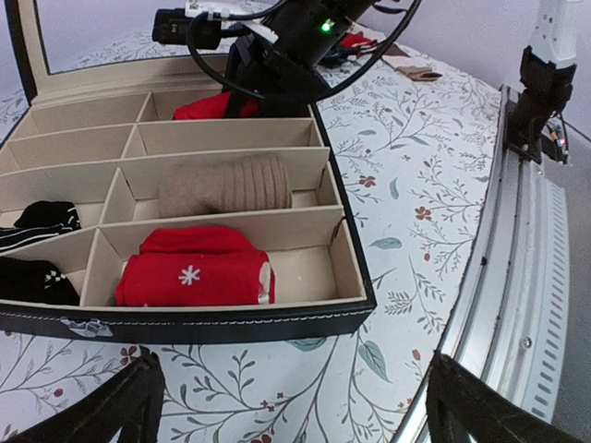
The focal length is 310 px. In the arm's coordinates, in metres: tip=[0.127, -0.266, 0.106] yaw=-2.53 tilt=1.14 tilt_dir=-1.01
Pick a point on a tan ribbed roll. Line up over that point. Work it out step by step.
Tan ribbed roll: at (249, 184)
Going straight down, the gripper lands at: (274, 404)
Gap right in the image ~ -0.023 m
Gap up in the image ~ 0.124 m
Image right, in the arm's axes = (cos(yaw), sin(yaw)) = (cos(-2.53), sin(-2.53)) = (-0.819, -0.574)
Image up, in the arm's axes = (-sin(yaw), cos(yaw)) = (0.574, -0.819)
Move = gap right * image right + gap up * image up = -0.023 * (-0.819, -0.574) + 0.124 * (0.574, -0.819) = (0.090, -0.088) m
Target = tip + move = (0.127, -0.266) + (0.090, -0.088) = (0.217, -0.354) m
Length of the move = sqrt(0.090**2 + (-0.088)**2) = 0.126 m
Lined up before the move (within 0.02 m)? 0.126 >= 0.02, so no
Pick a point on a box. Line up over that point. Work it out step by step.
Box: at (97, 140)
Going straight down, the gripper lands at: (274, 404)
Gap right in the image ~ -0.180 m
Gap up in the image ~ 0.197 m
Image right, in the arm's axes = (cos(yaw), sin(yaw)) = (cos(-2.53), sin(-2.53)) = (-0.819, -0.574)
Image up, in the arm's axes = (-sin(yaw), cos(yaw)) = (0.574, -0.819)
Move = gap right * image right + gap up * image up = -0.180 * (-0.819, -0.574) + 0.197 * (0.574, -0.819) = (0.260, -0.058) m
Target = tip + move = (0.127, -0.266) + (0.260, -0.058) = (0.387, -0.324) m
Length of the move = sqrt(0.260**2 + (-0.058)**2) = 0.266 m
Lined up before the move (within 0.02 m)? 0.266 >= 0.02, so no
